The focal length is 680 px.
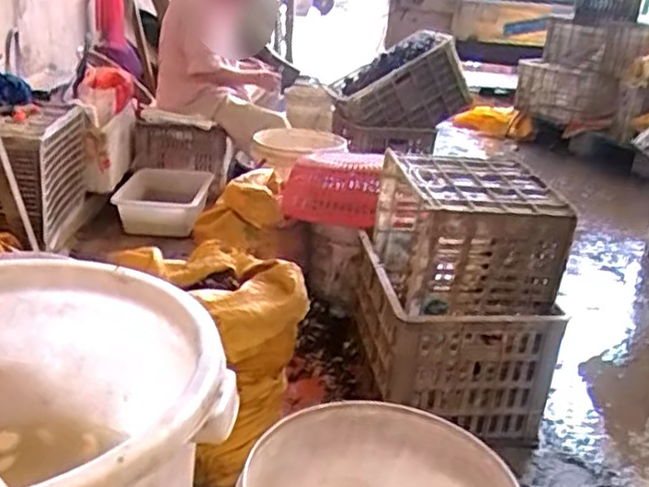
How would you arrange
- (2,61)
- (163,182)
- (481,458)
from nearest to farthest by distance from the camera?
(481,458), (2,61), (163,182)

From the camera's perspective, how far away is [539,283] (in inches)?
52.79

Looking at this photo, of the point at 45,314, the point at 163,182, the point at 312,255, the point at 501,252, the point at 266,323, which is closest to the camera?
the point at 45,314

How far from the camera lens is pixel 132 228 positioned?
2.313 m

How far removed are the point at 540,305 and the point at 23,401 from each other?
0.955 meters

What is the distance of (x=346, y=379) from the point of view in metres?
1.587

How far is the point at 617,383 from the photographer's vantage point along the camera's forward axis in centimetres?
171.5

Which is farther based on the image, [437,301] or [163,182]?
[163,182]

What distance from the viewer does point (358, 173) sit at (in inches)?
67.32

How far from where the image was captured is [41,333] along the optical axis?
2.958 ft

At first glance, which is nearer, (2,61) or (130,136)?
(2,61)

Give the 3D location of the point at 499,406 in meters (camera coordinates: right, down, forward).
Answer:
(0.364, 0.339, 1.406)

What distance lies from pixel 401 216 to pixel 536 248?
378 mm

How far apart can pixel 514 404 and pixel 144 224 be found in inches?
55.25

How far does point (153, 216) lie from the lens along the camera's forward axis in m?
2.293

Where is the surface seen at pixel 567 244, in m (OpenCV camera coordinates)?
(0.465, 0.003, 1.294)

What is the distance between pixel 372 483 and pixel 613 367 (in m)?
1.125

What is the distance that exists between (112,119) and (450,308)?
155.4cm

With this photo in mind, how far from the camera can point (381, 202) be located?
1.604 meters

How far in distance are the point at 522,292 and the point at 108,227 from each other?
1.462m

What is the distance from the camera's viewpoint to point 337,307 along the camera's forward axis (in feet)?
5.795

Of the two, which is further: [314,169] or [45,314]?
[314,169]

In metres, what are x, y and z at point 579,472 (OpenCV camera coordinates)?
(0.504, 0.453, 1.337)
